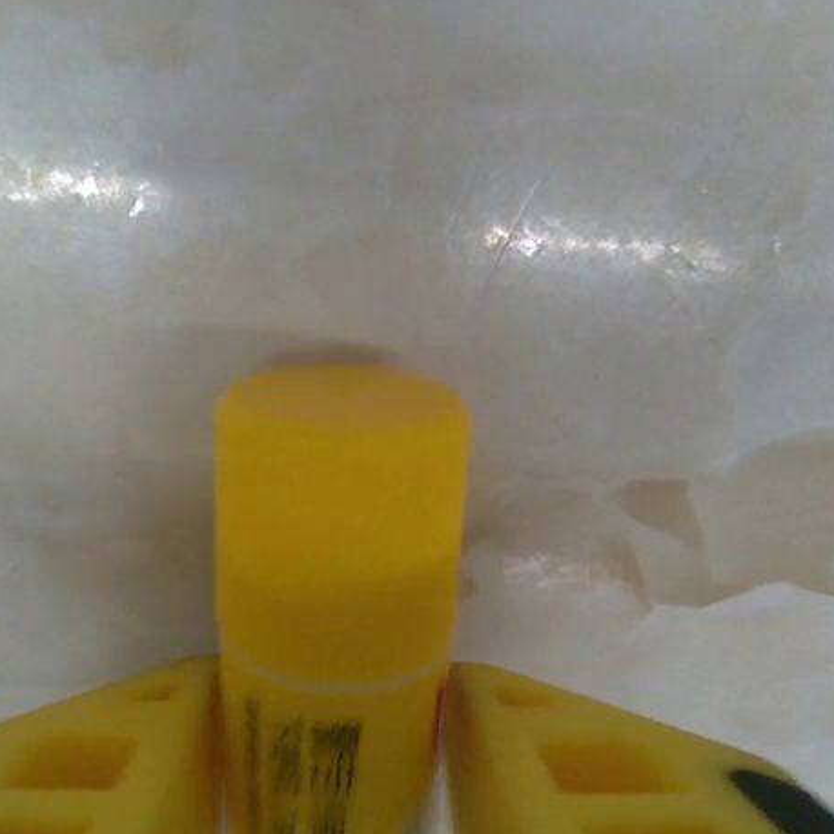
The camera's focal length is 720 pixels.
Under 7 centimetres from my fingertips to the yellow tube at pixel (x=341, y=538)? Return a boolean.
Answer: true
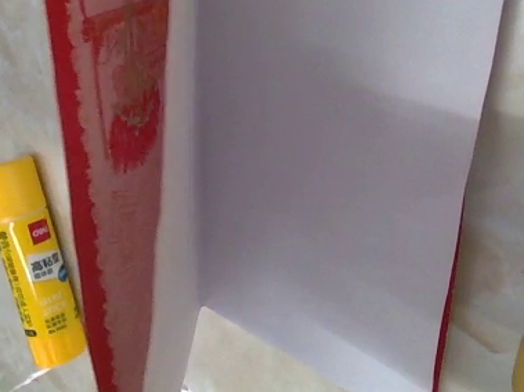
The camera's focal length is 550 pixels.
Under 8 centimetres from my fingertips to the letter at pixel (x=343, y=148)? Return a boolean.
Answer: true
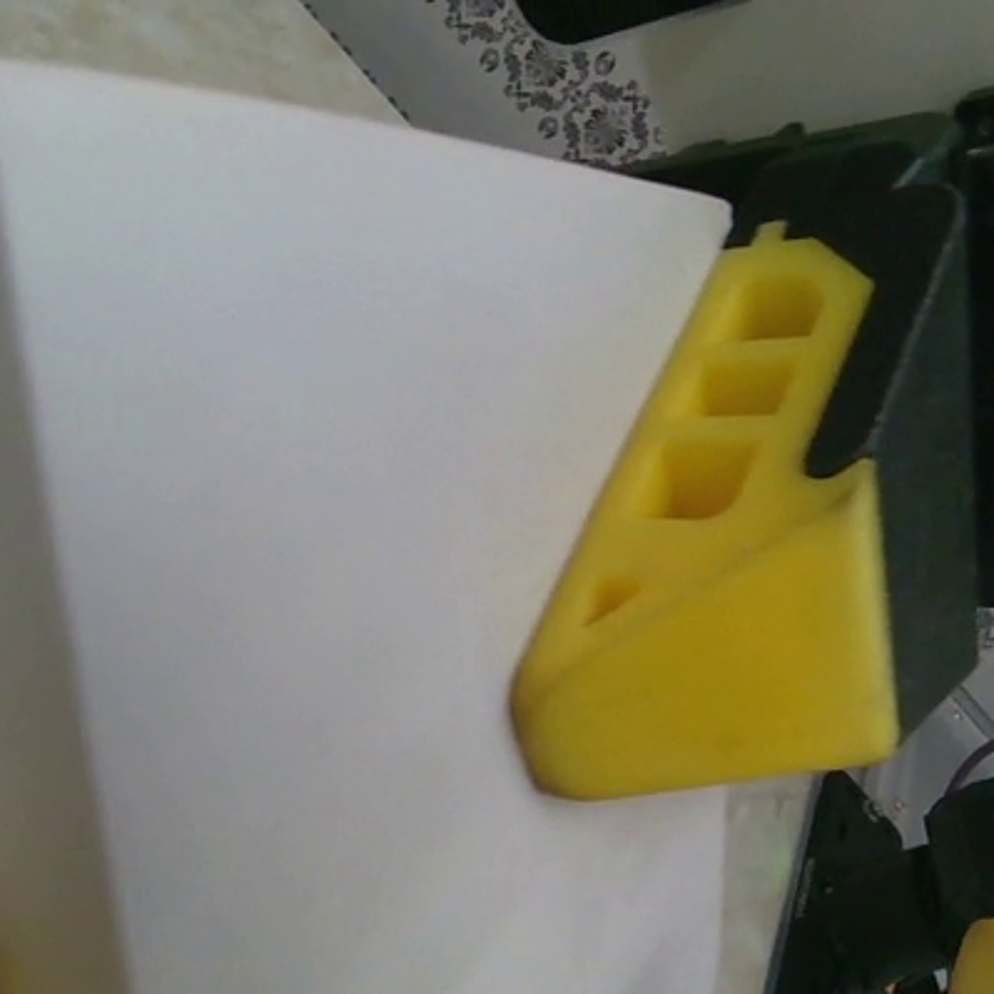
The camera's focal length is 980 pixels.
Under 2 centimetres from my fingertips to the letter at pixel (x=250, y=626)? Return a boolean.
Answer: false
